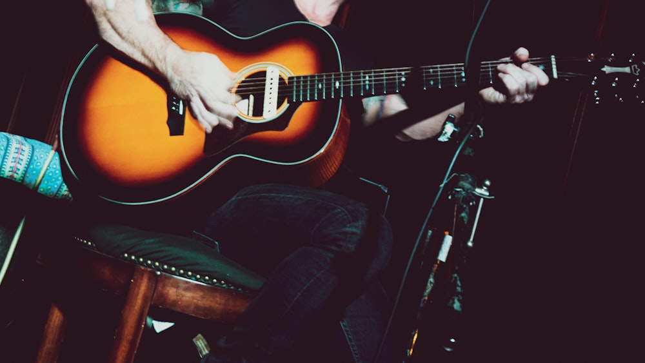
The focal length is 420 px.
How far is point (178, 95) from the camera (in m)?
0.727
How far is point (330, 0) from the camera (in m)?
1.045
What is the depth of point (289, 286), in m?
0.588
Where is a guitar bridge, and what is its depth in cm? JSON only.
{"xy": [175, 115], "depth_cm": 72.0}
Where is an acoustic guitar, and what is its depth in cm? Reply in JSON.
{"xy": [267, 126], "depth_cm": 72.7}
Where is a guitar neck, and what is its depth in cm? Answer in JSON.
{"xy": [393, 80], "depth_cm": 73.4}
